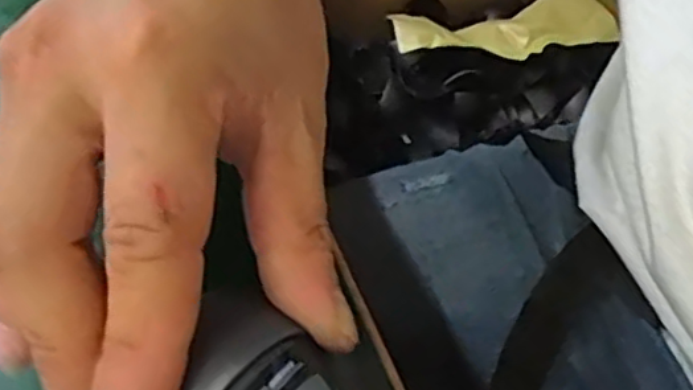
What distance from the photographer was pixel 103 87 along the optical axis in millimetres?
190

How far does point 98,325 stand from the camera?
0.190 metres

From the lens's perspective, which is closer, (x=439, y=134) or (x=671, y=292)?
(x=671, y=292)

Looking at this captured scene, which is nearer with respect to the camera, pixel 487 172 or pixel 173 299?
pixel 173 299

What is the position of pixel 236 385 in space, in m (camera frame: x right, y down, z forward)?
(-0.026, 0.045, 0.187)

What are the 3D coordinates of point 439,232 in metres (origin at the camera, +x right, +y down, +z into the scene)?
(0.050, 0.019, 0.413)

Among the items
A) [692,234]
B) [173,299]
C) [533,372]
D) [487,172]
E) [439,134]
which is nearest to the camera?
[173,299]

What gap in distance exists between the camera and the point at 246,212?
0.720 feet

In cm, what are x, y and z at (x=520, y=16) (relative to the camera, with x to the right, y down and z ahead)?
(20.6, -21.0, 92.0)

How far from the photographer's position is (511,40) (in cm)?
90.7

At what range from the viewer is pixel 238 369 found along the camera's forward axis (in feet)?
0.620

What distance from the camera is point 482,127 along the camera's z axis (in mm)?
900

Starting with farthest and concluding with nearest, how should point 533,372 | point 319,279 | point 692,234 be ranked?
point 533,372 → point 692,234 → point 319,279

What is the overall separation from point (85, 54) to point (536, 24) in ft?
2.599

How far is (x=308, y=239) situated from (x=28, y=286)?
0.071 metres

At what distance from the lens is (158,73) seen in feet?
0.612

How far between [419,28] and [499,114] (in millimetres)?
137

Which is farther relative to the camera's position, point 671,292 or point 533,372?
point 533,372

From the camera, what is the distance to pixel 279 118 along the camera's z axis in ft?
0.727

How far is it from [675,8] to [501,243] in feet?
0.487

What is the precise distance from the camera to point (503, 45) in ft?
2.962

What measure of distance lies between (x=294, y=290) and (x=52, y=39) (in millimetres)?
87

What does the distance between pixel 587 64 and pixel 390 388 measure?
755mm
